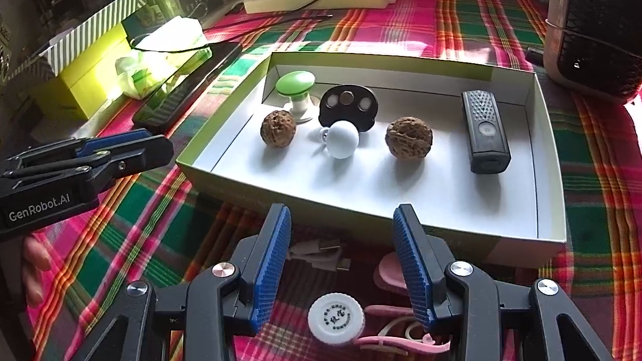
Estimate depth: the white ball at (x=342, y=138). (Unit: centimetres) 20.1cm
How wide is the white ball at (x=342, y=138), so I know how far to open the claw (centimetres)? 2.4cm
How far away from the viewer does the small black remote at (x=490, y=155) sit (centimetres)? 16.8cm
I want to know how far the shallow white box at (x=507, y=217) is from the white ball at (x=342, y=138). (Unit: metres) 0.120m
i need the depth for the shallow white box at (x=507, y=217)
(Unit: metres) 0.157m
